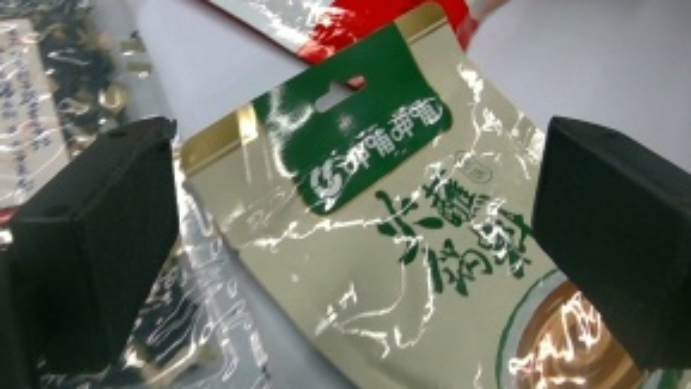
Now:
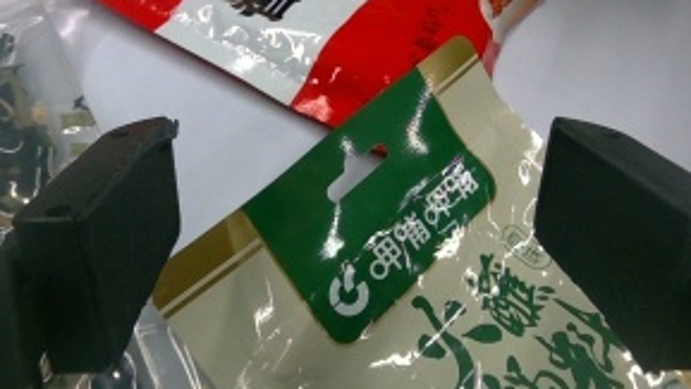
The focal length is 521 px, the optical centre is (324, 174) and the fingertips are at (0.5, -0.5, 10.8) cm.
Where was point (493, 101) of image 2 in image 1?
[459, 56]
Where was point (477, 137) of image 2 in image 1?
[440, 81]
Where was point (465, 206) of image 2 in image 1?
[425, 131]
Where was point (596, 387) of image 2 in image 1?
[509, 262]
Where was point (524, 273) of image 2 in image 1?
[468, 185]
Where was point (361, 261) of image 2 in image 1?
[337, 158]
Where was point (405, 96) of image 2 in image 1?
[381, 42]
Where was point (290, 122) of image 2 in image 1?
[295, 65]
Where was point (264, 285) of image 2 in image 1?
[262, 163]
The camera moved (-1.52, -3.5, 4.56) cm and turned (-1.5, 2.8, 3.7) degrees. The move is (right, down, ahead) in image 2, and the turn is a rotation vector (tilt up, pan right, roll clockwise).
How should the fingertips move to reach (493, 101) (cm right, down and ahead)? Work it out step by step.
In image 1: (459, 56)
Lens distortion: small
With the camera's turn undone = (459, 56) rotated by (1.5, -2.8, -3.7) degrees = (425, 35)
Disparity in x = 425 - 493 = -68 px
Pixels from centre = 425 - 324 = 101 px
Depth = (focal length · move right - pixels from centre · move ahead) / disparity = (521 · (-1.52) - 101 · 4.56) / (-68) = (-791.92 - 460.56) / (-68) = -1252.48 / (-68) = 18.4 cm
Right of the camera = (x - centre x) · depth / focal length = (493 - 324) · 18.4 / 521 = 6.0 cm
Down from the camera = (y - centre y) · depth / focal length = (101 - 174) · 18.4 / 521 = -2.6 cm
From the fingertips = (right, down, depth) - fingertips = (6.0, -2.6, 18.4) - (0.5, -0.5, 10.8) = (5.5, -2.1, 7.6) cm
If I closed now, would that point be between the fingertips? no
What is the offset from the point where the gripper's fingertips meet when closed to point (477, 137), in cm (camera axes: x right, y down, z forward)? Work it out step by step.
In image 1: (440, 81)
Lens distortion: small
With the camera's turn undone = (440, 81) rotated by (1.5, -2.8, -3.7) degrees = (407, 61)
Disparity in y = 61 - 137 = -76 px
Pixels from centre = 61 - 174 = -113 px
Depth = (focal length · move down - pixels from centre · move ahead) / disparity = (521 · (-3.5) - (-113) · 4.56) / (-76) = (-1823.5 - (-515.28)) / (-76) = -1308.22 / (-76) = 17.2 cm
Right of the camera = (x - centre x) · depth / focal length = (477 - 324) · 17.2 / 521 = 5.1 cm
Down from the camera = (y - centre y) · depth / focal length = (137 - 174) · 17.2 / 521 = -1.2 cm
From the fingertips = (right, down, depth) - fingertips = (5.1, -1.2, 17.2) - (0.5, -0.5, 10.8) = (4.6, -0.7, 6.4) cm
If I closed now, would that point be between the fingertips? no
